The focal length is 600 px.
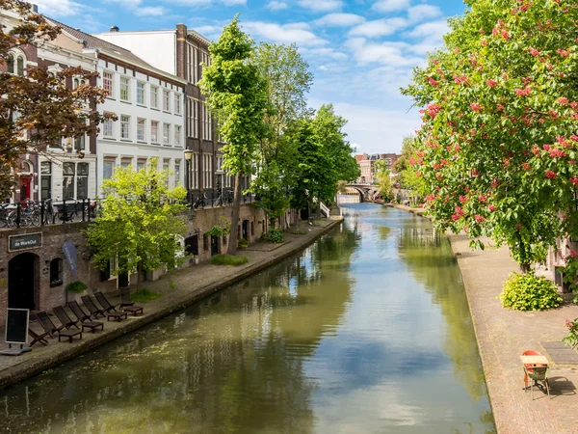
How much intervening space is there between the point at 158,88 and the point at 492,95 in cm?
3329

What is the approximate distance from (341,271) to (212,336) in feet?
53.4

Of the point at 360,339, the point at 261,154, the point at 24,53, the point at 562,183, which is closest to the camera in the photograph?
the point at 562,183

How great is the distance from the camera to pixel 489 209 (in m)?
11.4

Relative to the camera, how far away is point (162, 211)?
24.2m

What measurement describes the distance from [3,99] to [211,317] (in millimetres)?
11788

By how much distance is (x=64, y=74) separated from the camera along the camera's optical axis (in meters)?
16.1

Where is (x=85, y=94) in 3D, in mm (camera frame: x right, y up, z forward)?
(-5580, 3364, 16375)

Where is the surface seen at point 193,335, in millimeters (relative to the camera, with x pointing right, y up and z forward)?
(-3386, -4169, 21125)

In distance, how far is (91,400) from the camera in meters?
14.8

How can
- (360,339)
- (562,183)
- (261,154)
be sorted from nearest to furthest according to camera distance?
(562,183) → (360,339) → (261,154)

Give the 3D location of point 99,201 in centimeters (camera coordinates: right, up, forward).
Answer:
(-793, 67, 2505)

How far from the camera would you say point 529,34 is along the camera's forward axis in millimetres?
12359

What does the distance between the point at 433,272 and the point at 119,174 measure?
2021 centimetres

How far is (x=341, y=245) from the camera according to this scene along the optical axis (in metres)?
51.0

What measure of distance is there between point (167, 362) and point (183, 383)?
2081 millimetres

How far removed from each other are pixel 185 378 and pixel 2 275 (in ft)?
24.9

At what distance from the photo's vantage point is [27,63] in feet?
86.4

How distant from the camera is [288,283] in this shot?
32.5 m

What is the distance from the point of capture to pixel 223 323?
75.7 feet

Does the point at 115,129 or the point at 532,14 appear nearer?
the point at 532,14

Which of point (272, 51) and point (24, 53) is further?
point (272, 51)

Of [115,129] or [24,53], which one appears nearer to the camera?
[24,53]
